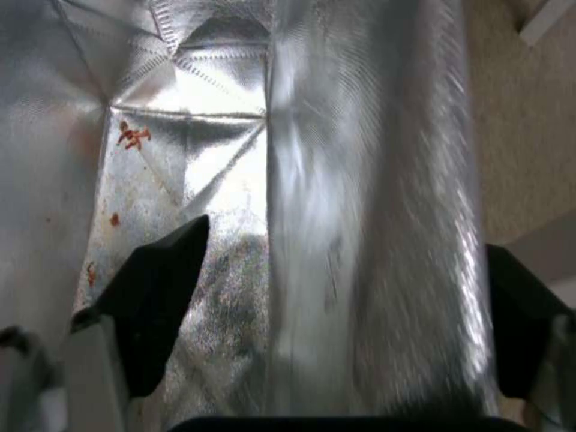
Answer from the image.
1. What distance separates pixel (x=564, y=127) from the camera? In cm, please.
45.8 cm
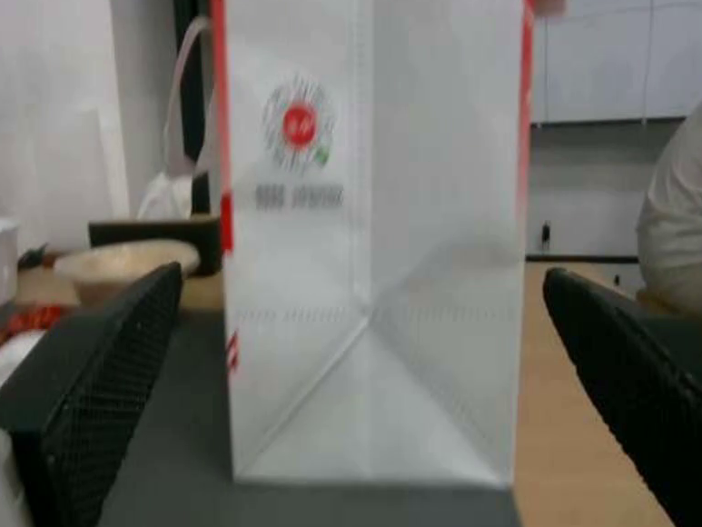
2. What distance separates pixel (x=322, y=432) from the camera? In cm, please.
29.8 cm
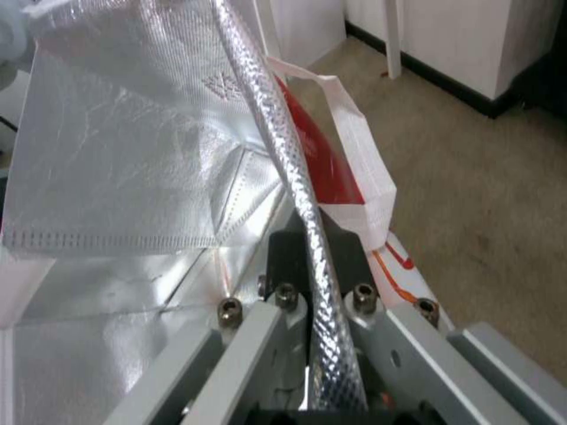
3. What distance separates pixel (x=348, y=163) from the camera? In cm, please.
19.4 cm
